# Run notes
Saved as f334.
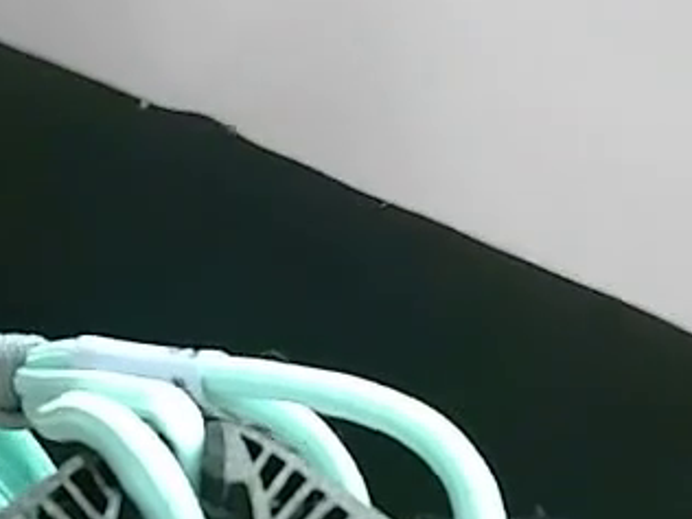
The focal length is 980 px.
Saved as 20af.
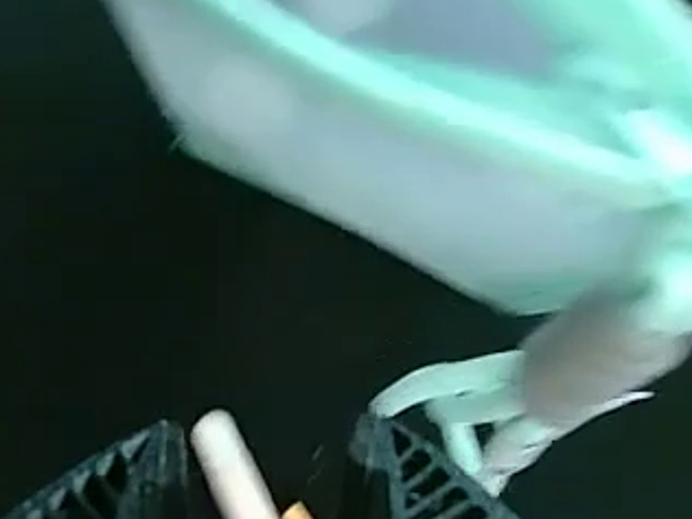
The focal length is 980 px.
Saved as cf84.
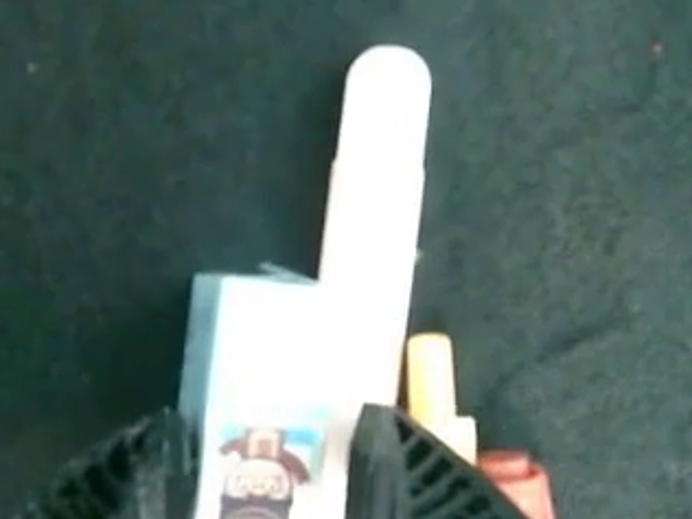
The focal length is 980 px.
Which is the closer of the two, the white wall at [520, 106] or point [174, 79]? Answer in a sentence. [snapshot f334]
Between the white wall at [520, 106] and point [174, 79], the lens is nearest to the white wall at [520, 106].
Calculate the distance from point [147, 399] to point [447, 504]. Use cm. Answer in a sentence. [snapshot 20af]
The distance of point [147, 399] from point [447, 504] is about 19.9cm.
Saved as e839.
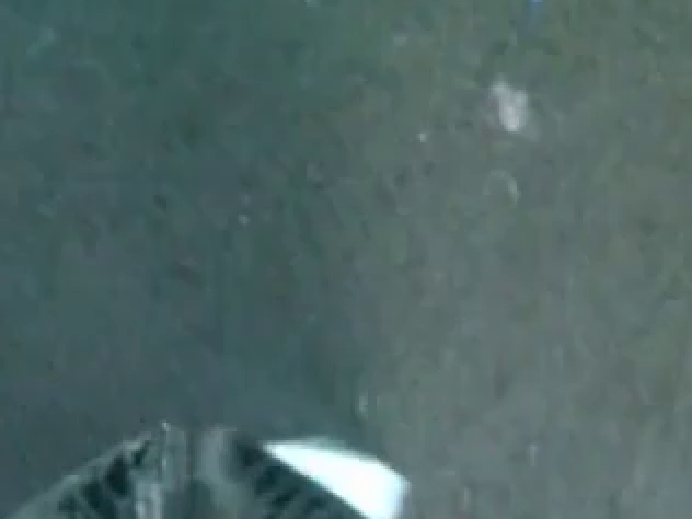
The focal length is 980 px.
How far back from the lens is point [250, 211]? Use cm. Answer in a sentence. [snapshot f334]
The z-distance from the camera to point [250, 211] is 61.5cm.
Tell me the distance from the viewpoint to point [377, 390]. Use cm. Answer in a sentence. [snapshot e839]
The z-distance from the camera to point [377, 390] is 14.2cm.
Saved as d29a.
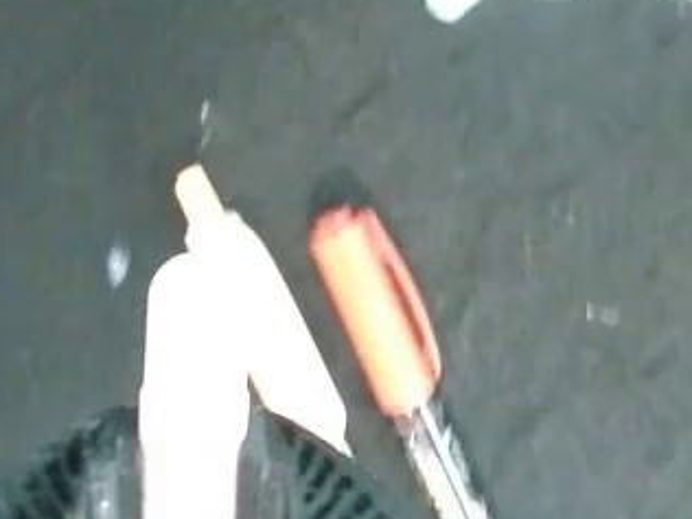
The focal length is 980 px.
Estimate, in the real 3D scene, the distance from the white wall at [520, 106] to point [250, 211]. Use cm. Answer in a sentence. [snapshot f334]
The segment joining the white wall at [520, 106] and point [250, 211] has a length of 17.3cm.
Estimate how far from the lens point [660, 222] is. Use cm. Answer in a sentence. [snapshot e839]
Point [660, 222] is at a depth of 14.7cm.
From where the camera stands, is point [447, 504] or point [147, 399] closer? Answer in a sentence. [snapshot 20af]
Of point [447, 504] and point [147, 399], the one in front from the camera's view is point [447, 504].
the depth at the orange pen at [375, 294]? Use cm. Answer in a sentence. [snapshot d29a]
The distance from the camera to the orange pen at [375, 294] comes out to 20.8cm.
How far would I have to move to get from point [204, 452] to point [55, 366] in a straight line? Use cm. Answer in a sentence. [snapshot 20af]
Between point [204, 452] and point [55, 366], the distance is 5.4cm.
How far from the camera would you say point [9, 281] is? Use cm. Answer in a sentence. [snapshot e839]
The depth of point [9, 281] is 13.9cm.
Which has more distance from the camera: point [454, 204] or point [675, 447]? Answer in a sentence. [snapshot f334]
Between point [675, 447] and point [454, 204], the greater distance from the camera belongs to point [454, 204].
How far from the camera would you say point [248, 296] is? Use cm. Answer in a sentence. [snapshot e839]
Along the camera's viewing axis, point [248, 296] is 14.1cm out.
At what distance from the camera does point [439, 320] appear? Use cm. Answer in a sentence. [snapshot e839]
The picture puts point [439, 320] at a depth of 14.4cm.
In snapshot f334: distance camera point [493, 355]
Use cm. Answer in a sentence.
The distance from the camera to point [493, 355] is 55.8cm.
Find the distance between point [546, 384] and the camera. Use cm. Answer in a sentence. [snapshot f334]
Point [546, 384] is at a depth of 54.9cm.
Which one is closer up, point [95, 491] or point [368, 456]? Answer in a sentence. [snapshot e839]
When point [95, 491] and point [368, 456] are compared by distance to the camera, the closer is point [95, 491].
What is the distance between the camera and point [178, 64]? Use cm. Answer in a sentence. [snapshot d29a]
In camera coordinates, point [178, 64] has a depth of 20.0cm.
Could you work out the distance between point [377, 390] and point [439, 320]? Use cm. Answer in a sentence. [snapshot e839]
The straight-line distance between point [377, 390] and point [439, 320] is 1.3cm.
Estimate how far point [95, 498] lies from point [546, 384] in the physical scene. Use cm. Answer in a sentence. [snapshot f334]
The estimated distance from point [95, 498] to point [546, 384] is 45.8cm.
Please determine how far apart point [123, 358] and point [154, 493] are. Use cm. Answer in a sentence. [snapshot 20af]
The real-world distance between point [123, 358] and point [154, 493] is approximately 19.1cm.
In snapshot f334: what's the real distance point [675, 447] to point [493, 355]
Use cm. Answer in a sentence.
From point [675, 447] to point [493, 355] it is 10.4cm.
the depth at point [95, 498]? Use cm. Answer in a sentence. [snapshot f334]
Along the camera's viewing axis, point [95, 498] is 11.4cm out.
